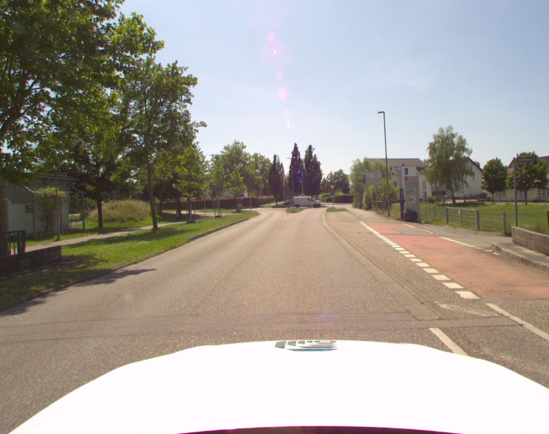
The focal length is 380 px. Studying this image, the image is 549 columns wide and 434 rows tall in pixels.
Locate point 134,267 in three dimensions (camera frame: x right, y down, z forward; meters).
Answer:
(-3.62, 1.28, 10.30)

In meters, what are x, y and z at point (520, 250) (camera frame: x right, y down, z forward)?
(6.07, 0.81, 8.93)

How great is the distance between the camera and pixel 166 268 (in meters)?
9.64

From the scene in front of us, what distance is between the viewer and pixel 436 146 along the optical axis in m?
65.6

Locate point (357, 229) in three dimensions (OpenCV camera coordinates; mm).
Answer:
(4209, 608, 18641)

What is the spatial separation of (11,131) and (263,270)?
39.8ft

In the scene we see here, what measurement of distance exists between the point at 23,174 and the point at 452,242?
13.5 meters

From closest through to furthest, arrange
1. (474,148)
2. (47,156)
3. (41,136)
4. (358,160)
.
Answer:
(41,136) → (47,156) → (358,160) → (474,148)

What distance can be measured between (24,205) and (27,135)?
1344 cm

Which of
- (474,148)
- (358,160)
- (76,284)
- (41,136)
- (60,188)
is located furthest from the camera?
(474,148)

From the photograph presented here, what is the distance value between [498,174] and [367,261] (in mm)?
62858

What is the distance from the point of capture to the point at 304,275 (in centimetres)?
760

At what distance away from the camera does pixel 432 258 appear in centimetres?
905

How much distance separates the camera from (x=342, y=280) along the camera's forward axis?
22.5ft

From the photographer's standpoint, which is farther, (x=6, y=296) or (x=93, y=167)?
(x=93, y=167)

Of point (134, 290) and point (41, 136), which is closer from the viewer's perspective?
point (134, 290)

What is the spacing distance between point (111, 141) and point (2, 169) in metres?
16.3

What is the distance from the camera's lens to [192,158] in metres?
35.6

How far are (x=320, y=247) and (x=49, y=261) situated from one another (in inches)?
303

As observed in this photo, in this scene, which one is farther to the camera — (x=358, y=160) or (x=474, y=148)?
(x=474, y=148)

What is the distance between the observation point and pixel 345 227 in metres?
19.9

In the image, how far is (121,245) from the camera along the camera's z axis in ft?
55.4

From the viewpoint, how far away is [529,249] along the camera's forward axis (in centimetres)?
896
